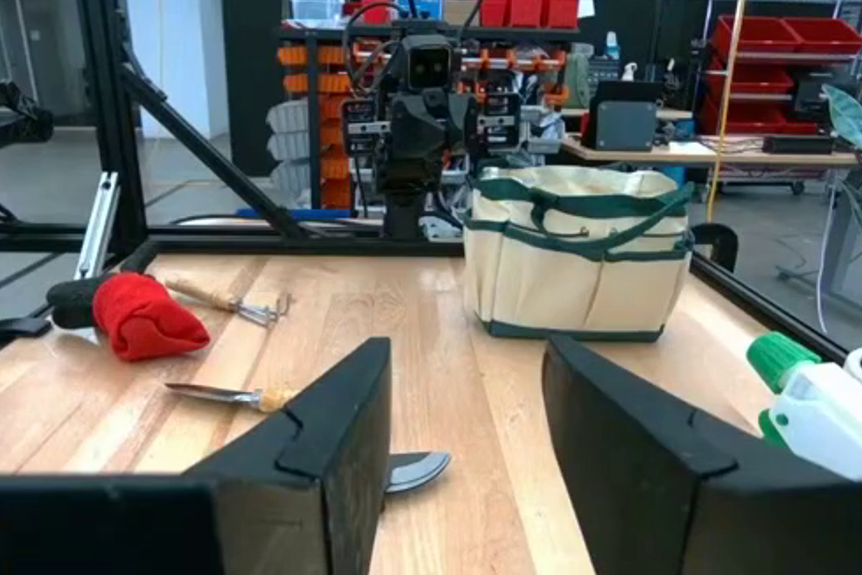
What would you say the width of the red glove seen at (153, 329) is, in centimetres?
6.3 centimetres

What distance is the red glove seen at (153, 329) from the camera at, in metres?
0.466 metres

